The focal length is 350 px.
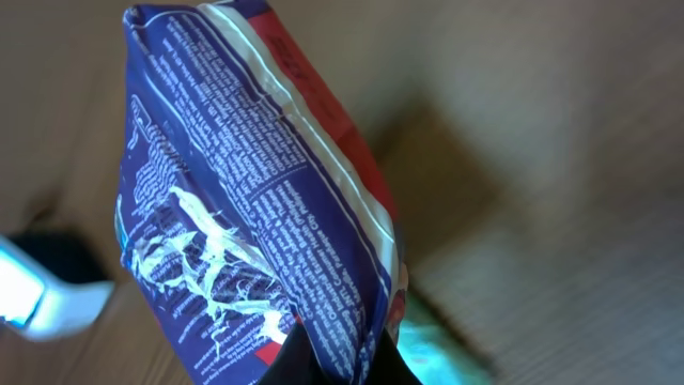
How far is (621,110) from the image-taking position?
179mm

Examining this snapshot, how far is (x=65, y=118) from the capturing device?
0.402 metres

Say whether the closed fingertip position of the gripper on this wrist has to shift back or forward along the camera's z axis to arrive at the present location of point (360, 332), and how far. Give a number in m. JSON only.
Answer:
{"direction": "back", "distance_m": 0.024}

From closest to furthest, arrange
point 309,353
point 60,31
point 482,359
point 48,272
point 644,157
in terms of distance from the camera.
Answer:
point 309,353
point 644,157
point 482,359
point 60,31
point 48,272

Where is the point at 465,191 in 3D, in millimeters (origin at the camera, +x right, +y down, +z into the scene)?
(80, 1, 219)

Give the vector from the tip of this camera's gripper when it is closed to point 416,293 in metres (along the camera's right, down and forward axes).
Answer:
(0.054, 0.037, 0.146)

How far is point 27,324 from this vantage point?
1.286 ft

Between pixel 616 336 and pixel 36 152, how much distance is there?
575mm

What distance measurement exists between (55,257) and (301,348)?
47.4cm

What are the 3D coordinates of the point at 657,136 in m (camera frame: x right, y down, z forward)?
(0.161, -0.027, 0.173)

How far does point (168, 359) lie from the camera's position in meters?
0.384

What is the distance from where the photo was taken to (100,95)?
39.6 cm

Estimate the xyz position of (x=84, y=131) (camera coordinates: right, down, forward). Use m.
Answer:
(-0.310, -0.073, 0.419)

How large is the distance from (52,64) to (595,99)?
48.6 cm

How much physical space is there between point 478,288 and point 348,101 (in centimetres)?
15.4

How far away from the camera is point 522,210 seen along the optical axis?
0.673ft

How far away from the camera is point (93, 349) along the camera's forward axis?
18.14 inches

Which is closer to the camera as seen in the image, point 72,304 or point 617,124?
point 617,124

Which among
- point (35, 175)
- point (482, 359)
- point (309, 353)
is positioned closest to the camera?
point (309, 353)

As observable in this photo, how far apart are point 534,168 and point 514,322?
95 mm

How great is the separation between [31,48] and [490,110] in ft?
1.506

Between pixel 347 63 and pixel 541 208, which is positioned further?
pixel 347 63

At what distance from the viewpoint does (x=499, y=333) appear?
217 millimetres

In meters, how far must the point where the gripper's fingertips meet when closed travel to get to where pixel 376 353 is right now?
0.032

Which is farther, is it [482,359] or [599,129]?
[482,359]

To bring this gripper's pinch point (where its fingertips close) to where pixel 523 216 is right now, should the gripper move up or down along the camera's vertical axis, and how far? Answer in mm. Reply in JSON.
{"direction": "up", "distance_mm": 19}

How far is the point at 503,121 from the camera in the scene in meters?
0.206
